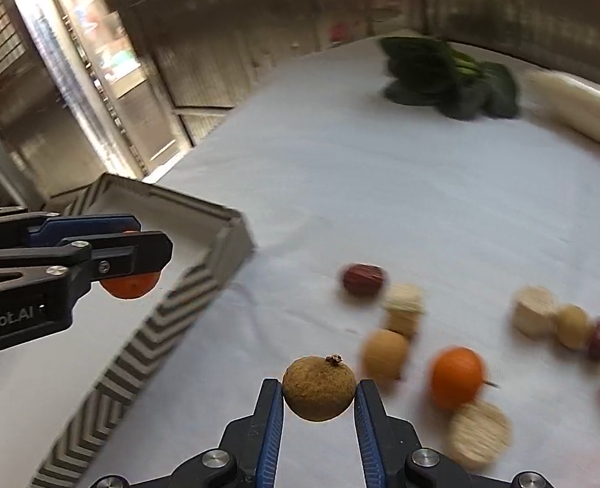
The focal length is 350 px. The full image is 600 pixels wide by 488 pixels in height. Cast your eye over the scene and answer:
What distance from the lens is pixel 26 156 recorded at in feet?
5.917

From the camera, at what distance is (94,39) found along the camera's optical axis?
140.4 centimetres

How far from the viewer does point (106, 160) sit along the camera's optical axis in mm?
1745

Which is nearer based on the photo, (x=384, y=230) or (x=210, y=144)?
(x=384, y=230)

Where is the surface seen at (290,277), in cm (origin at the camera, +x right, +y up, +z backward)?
(-0.6, -2.3, -23.8)

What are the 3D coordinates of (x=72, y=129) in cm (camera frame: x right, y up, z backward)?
(-122.2, 67.3, -156.5)

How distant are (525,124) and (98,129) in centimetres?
195.2

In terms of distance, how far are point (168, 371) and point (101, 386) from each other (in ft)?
0.160

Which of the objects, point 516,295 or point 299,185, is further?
point 299,185

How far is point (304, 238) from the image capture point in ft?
0.853

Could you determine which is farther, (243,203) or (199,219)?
(243,203)

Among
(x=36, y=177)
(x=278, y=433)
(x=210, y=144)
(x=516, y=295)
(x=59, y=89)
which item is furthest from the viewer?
(x=36, y=177)

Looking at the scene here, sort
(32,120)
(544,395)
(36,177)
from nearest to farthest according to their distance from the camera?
(544,395)
(32,120)
(36,177)

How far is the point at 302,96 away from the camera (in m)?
0.431

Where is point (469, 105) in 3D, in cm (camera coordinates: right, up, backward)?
(17.6, 15.4, -32.7)

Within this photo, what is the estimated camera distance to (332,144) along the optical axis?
0.338m

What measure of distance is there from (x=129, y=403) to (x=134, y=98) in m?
2.026

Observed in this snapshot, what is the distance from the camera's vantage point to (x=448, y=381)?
145 millimetres

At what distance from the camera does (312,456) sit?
0.516ft

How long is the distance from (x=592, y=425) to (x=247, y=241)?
255mm

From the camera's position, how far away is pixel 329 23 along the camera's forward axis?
597 mm

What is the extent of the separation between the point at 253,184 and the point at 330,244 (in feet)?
0.357

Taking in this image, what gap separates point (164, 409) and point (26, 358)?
0.179 m
